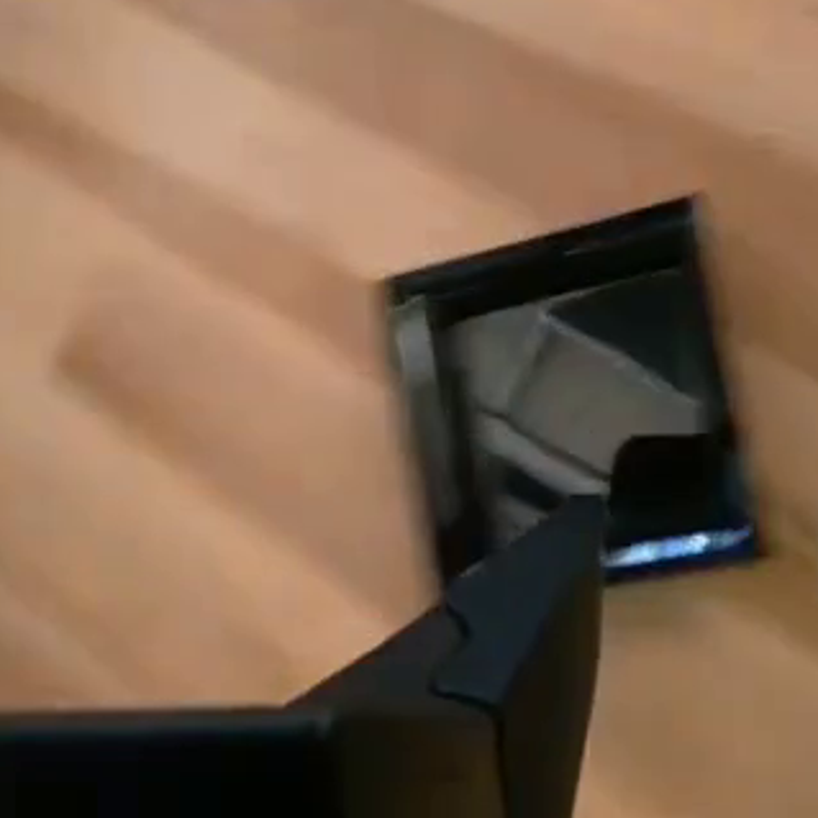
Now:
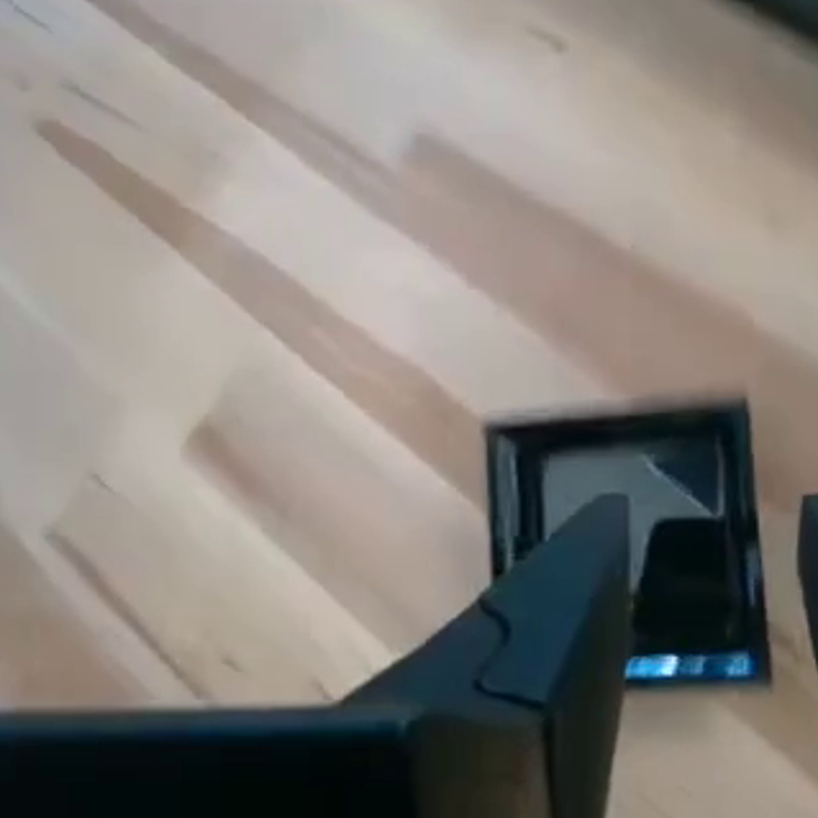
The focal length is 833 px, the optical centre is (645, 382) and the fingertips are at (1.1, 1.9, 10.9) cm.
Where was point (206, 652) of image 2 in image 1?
[108, 608]
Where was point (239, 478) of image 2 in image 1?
[122, 404]
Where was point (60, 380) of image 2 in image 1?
out of view
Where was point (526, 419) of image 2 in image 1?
[433, 272]
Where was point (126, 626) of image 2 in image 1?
[13, 594]
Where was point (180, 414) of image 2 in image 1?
[38, 336]
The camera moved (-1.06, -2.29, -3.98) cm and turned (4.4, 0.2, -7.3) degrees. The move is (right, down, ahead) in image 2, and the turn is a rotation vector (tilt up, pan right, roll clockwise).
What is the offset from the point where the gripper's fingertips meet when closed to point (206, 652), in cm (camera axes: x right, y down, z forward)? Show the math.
In image 1: (108, 608)
Lens distortion: small
Without the rotation = (108, 608) rotated by (-4.4, -0.2, 7.3) degrees = (63, 606)
Shift in x = 63 - 206 = -143 px
Pixels from centre = 63 - 645 = -582 px
Depth = (focal length × move right - pixels from centre × move ahead) / shift = (833 × (-1.06) - (-582) × (-3.98)) / (-143) = (-882.98 - 2316.36) / (-143) = -3199.34 / (-143) = 22.4 cm
Right of the camera = (x - centre x) × depth / focal length = (206 - 645) × 22.4 / 833 = -11.8 cm
Down from the camera = (y - centre y) × depth / focal length = (652 - 382) × 22.4 / 833 = 7.3 cm
From the fingertips = (right, down, depth) - fingertips = (-11.8, 7.3, 22.4) - (1.1, 1.9, 10.9) = (-12.9, 5.4, 11.5) cm
Would closing now pinch that exact spot? no
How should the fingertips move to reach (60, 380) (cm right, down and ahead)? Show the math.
In image 1: out of view, so can't triangulate
Depth ≈ 24.6 cm
Right of the camera ≈ -17.5 cm
Down from the camera ≈ -0.1 cm
From the fingertips = (right, down, depth) - fingertips = (-17.5, -0.1, 24.6) - (1.1, 1.9, 10.9) = (-18.6, -2.0, 13.7) cm
Would closing now pinch that exact spot? no
